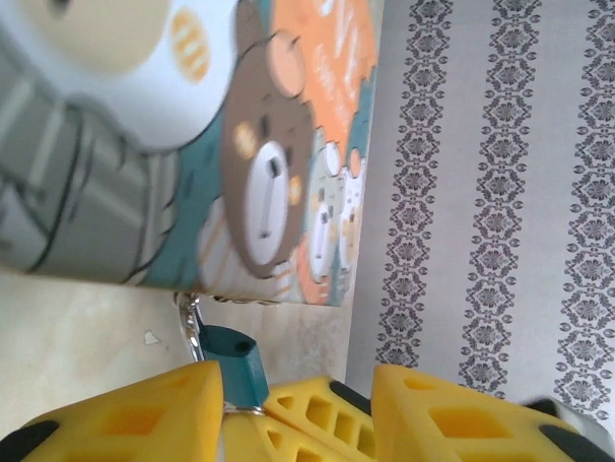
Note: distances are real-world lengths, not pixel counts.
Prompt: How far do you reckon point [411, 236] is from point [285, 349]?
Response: 40.3 centimeters

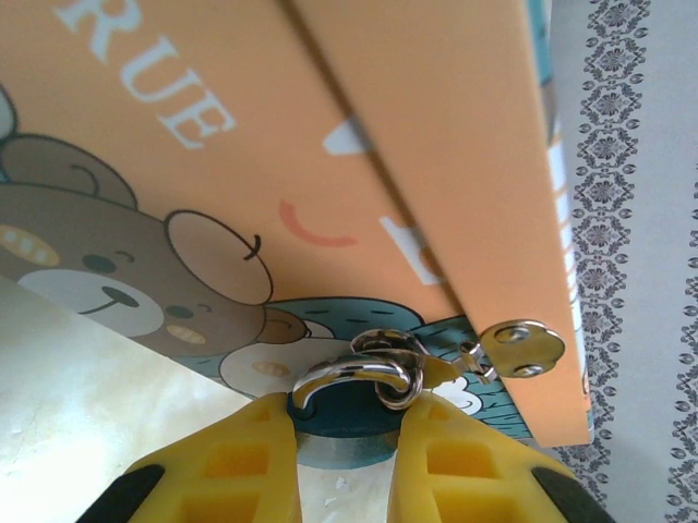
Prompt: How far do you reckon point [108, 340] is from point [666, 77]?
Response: 69.1 centimeters

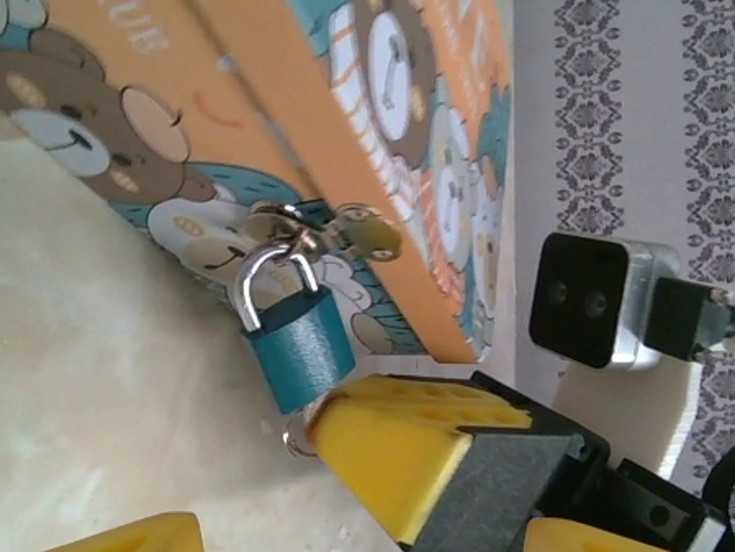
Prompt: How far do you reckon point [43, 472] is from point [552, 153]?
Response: 69.6 centimeters

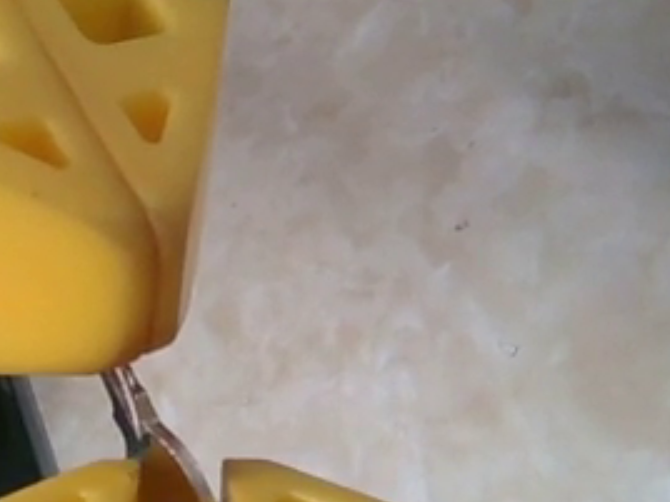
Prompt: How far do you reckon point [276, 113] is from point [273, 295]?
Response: 10.9 centimeters

